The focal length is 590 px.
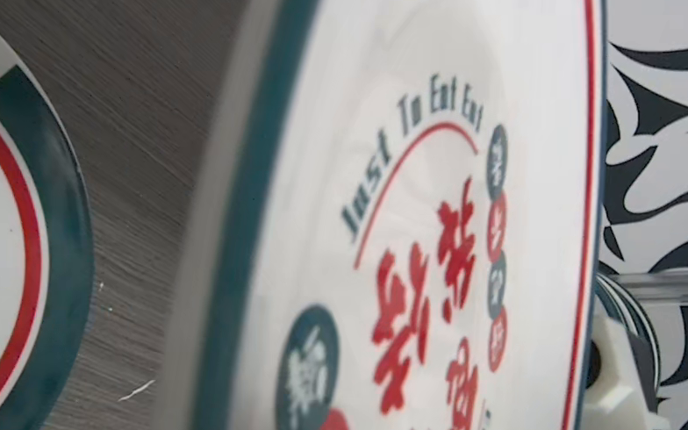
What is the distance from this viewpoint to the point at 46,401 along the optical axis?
0.230 metres

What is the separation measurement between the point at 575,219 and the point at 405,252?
112 millimetres

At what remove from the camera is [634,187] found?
2.410 feet

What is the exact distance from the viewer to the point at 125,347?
0.982 ft

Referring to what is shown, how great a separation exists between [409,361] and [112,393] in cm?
22.4

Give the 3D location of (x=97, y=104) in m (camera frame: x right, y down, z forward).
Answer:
(-0.130, -0.054, 0.301)

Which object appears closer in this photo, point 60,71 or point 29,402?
point 29,402

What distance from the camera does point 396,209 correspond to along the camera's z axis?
0.105 meters

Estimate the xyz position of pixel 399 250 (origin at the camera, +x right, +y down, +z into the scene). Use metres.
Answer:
(0.010, 0.006, 0.109)

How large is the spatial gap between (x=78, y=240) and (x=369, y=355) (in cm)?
19.7

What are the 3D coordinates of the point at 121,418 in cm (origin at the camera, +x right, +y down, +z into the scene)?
(-11.6, 9.9, 29.3)

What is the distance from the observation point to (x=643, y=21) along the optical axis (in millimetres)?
532

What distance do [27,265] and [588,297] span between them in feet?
0.724

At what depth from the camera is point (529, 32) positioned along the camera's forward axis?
0.495ft

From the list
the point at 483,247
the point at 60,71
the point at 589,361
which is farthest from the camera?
the point at 60,71

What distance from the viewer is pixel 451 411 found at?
0.474 feet

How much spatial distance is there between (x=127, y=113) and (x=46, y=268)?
104 millimetres

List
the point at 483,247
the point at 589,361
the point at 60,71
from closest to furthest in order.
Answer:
the point at 483,247
the point at 589,361
the point at 60,71

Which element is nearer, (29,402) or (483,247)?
(483,247)

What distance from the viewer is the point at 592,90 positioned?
0.637 ft

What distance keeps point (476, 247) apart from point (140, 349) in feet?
0.730

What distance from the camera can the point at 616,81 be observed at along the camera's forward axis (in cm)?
59.4
